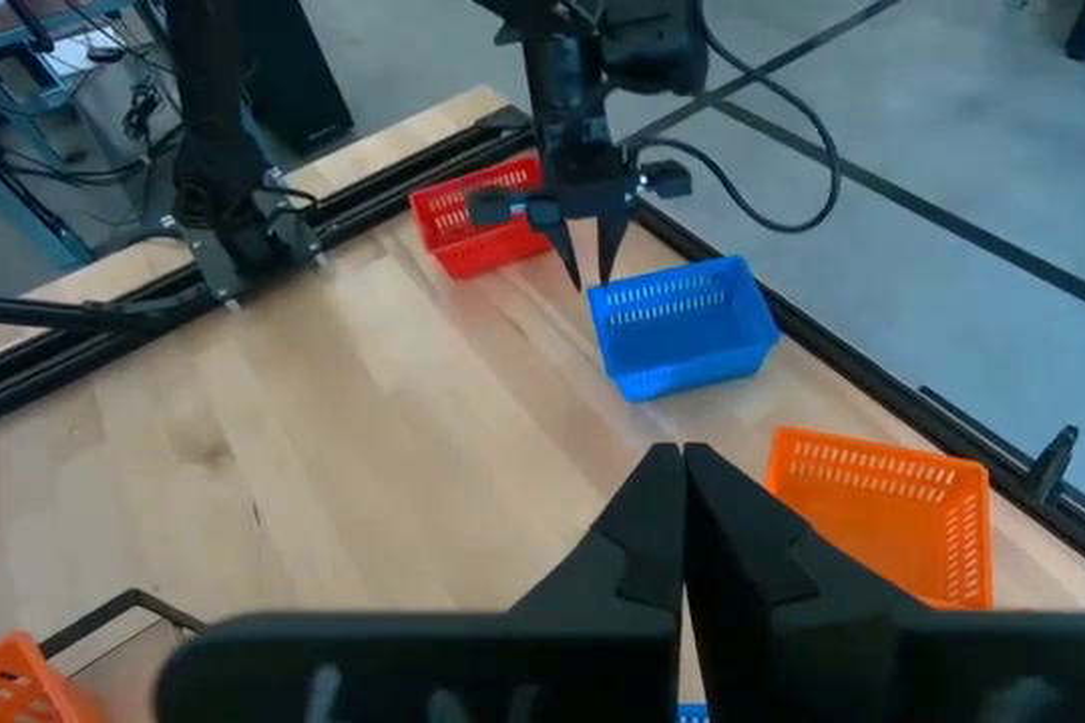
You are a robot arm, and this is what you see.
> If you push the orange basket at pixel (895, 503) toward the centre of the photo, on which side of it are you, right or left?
right
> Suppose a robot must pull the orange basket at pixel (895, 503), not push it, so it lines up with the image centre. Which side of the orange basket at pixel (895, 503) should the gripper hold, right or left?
left
